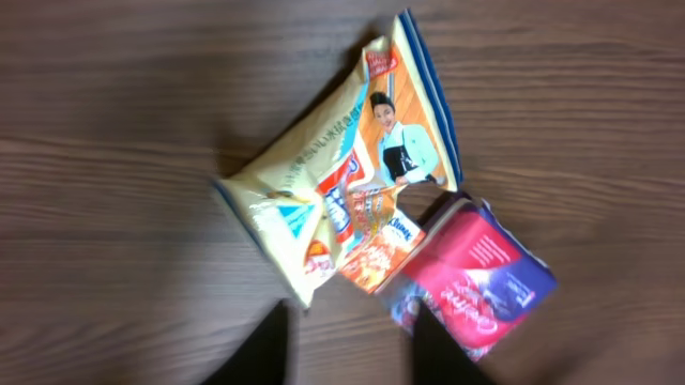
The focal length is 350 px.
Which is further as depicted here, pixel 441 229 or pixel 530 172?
pixel 530 172

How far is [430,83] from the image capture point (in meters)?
0.23

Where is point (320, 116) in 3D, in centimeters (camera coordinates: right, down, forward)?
(-1.6, -5.5, 24.5)

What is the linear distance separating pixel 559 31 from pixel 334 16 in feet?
0.63

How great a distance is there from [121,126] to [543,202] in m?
0.38

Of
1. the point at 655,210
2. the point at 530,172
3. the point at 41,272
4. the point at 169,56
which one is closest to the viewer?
the point at 169,56

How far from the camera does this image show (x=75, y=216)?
0.26 m

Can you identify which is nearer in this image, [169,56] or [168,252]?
[169,56]

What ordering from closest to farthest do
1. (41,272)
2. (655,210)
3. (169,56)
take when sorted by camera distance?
(169,56)
(41,272)
(655,210)

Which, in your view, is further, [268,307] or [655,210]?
[655,210]

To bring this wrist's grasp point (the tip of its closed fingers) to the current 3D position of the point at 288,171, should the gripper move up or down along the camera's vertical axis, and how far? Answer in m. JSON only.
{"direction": "up", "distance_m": 0.049}

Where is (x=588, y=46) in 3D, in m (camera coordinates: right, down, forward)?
(0.213, -0.128, 0.300)

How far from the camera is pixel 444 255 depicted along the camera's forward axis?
0.29 m

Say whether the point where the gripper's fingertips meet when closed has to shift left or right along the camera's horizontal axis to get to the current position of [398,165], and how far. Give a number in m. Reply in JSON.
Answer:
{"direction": "right", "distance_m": 0.040}

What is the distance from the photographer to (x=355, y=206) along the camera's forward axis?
265mm

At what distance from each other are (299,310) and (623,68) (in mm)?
378

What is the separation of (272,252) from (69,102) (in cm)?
17.5

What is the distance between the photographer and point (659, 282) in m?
0.44

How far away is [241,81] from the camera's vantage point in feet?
0.83

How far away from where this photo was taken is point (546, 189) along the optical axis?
347 millimetres

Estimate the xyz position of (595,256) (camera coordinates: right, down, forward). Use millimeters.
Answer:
(289, 72, 395)

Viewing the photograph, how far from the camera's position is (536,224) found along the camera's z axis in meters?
0.36

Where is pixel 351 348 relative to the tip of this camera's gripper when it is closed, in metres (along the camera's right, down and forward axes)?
(0.009, 0.132, 0.277)

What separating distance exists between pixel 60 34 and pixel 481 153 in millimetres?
329

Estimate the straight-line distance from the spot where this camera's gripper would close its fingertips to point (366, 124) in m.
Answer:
0.16

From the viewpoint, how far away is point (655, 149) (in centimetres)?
35.6

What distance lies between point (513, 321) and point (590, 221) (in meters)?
0.15
